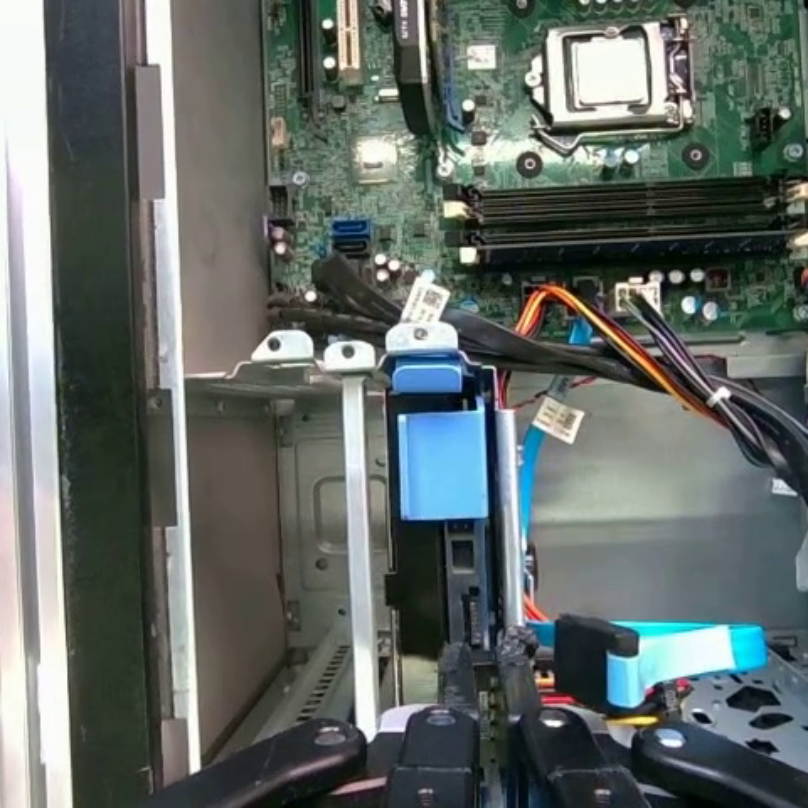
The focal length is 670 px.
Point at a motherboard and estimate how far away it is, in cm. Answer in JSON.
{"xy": [495, 150], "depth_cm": 30.3}
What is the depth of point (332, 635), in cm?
31.2
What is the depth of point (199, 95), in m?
0.224
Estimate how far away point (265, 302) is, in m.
0.294
